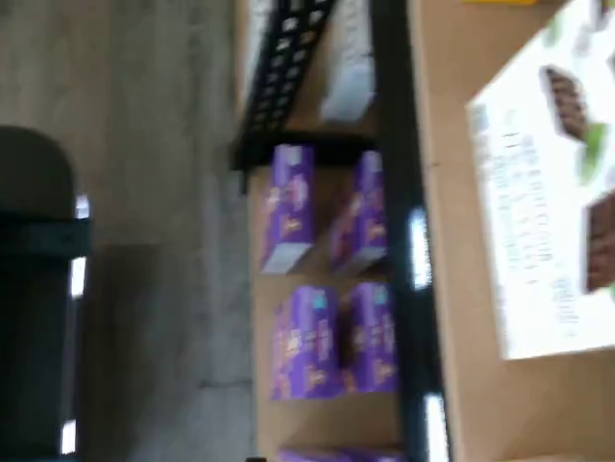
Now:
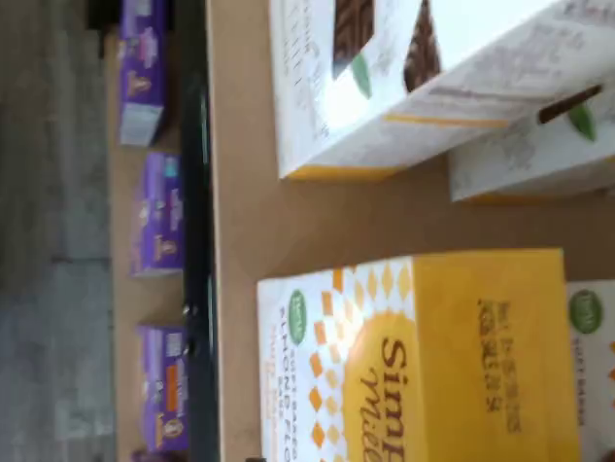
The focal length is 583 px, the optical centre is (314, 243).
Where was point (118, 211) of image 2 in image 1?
[259, 336]
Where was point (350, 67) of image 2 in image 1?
[605, 289]
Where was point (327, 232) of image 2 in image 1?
[555, 409]
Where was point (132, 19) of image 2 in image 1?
[281, 170]
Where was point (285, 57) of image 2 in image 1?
[510, 256]
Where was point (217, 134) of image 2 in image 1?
[449, 323]
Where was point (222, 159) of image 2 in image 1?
[456, 346]
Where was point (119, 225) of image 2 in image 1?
[261, 349]
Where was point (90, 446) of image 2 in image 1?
out of view
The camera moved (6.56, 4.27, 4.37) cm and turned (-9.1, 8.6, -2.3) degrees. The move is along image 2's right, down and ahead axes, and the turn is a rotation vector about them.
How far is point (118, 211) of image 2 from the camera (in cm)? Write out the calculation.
Match in image 1: (259, 336)
Lens distortion: small
With the camera's turn undone = (259, 336) rotated by (9.1, -8.6, 2.3) degrees = (168, 240)
Shift in x = 168 - 118 = 50 px
Pixels from centre = 168 - 314 = -146 px
Depth = (focal length · move right - pixels from centre · move ahead) / shift = (583 · 6.56 - (-146) · 4.37) / 50 = (3824.48 - (-638.02)) / 50 = 4462.5 / 50 = 89.2 cm
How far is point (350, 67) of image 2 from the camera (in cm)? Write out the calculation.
Match in image 1: (605, 289)
Lens distortion: small
With the camera's turn undone = (605, 289) rotated by (9.1, -8.6, 2.3) degrees = (502, 205)
Shift in x = 502 - 350 = 152 px
Pixels from centre = 502 - 314 = 188 px
Depth = (focal length · move right - pixels from centre · move ahead) / shift = (583 · 6.56 - 188 · 4.37) / 152 = (3824.48 - 821.56) / 152 = 3002.92 / 152 = 19.8 cm
